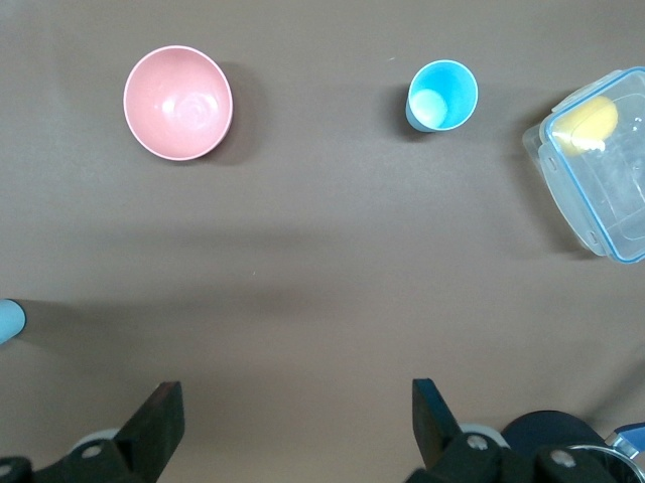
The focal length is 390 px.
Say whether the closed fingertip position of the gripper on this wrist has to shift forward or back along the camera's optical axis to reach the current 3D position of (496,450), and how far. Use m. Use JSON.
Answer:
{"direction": "back", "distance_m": 0.063}

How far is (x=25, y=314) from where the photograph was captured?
56.6cm

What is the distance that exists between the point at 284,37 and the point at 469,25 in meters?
0.238

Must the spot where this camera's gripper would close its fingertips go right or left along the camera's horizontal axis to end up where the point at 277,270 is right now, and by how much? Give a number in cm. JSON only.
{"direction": "left", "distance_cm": 5.5}

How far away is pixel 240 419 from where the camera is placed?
1.895 ft

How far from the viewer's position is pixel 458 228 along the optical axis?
530 mm

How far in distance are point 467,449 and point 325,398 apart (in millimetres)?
501

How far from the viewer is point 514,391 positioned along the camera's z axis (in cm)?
56.0

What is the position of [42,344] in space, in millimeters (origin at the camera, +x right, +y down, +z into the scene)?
(-418, 151, 571)

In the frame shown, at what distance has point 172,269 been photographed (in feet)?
1.802

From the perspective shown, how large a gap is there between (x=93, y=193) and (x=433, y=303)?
499mm

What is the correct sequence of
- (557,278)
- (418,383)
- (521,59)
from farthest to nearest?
(557,278)
(521,59)
(418,383)

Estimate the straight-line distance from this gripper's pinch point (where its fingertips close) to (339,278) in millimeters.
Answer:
381

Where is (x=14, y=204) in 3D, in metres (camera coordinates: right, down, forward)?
(-0.437, -0.054, 0.544)

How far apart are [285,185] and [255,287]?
14.8 centimetres

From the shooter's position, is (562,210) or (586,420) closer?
(562,210)

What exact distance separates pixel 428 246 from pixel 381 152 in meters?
0.143

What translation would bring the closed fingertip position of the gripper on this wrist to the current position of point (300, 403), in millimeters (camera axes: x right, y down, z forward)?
(-25, 176, 407)

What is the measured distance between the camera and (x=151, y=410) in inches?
4.89

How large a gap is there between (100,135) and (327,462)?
1.879 ft

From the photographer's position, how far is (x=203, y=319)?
0.558 meters

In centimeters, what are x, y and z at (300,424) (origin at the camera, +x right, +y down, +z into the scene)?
(-3.6, 26.9, 57.6)

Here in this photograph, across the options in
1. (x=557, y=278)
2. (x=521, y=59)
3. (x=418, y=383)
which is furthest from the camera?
(x=557, y=278)

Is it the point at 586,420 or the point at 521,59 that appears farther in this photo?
the point at 586,420

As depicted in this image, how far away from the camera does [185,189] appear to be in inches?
21.02

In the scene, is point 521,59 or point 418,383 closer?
point 418,383

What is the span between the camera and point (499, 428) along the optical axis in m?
0.569
